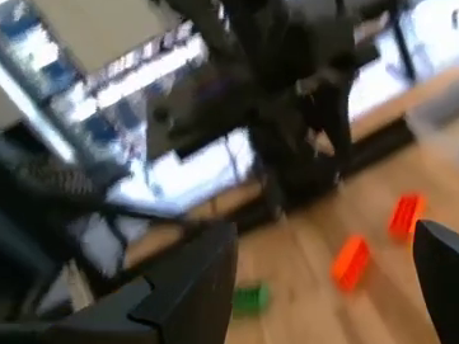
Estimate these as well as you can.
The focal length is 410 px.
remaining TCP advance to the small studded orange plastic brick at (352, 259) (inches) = 13.3
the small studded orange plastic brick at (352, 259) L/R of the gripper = right
